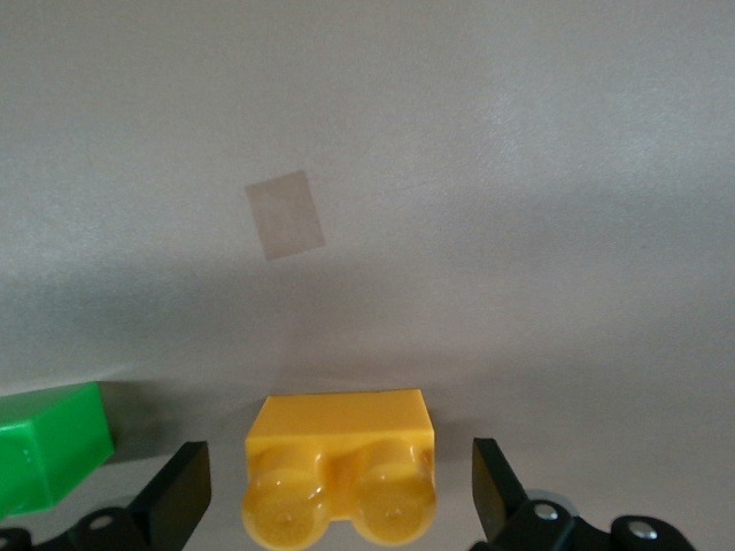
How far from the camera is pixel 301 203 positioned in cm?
16.9

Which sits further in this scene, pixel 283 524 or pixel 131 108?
pixel 131 108

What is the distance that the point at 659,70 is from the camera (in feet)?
0.56

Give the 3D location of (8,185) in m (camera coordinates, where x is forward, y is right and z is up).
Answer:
(0.164, -0.135, 0.035)

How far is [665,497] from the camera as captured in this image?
0.19 m

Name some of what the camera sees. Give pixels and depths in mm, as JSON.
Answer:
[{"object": "green brick", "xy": [49, 449], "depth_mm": 145}, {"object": "yellow block", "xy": [341, 468], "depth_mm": 143}]

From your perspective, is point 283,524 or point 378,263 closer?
point 283,524

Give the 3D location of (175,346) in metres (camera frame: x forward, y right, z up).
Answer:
(0.174, -0.077, -0.026)

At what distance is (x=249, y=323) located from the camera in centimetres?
17.4

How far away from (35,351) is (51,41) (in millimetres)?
115

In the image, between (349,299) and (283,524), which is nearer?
(283,524)

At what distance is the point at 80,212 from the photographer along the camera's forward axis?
16.6 centimetres

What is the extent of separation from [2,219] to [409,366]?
164mm

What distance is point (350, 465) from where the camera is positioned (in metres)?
0.14

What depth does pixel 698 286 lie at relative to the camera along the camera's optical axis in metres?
0.18

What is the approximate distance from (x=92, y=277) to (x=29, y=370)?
0.04 metres

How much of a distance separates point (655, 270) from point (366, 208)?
0.12 m

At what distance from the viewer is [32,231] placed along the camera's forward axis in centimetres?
16.6
